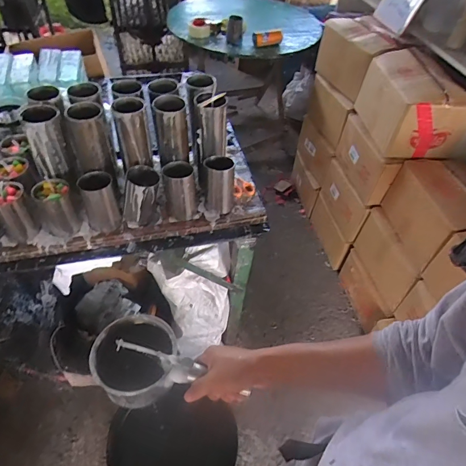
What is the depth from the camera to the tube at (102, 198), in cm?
85.0
